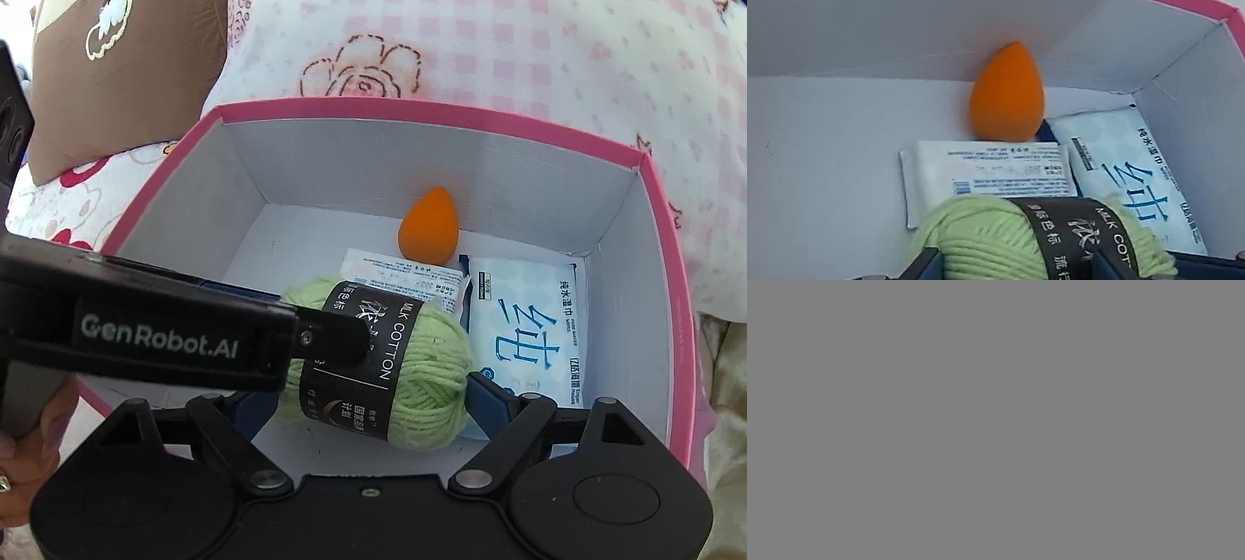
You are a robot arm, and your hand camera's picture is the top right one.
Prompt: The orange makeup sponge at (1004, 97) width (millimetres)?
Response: 38 millimetres wide.

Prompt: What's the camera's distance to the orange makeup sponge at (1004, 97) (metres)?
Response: I'd estimate 0.229 metres.

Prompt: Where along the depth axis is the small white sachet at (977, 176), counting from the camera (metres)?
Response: It's about 0.215 metres away.

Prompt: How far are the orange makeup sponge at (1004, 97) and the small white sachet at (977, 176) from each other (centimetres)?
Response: Looks like 4.4 centimetres.

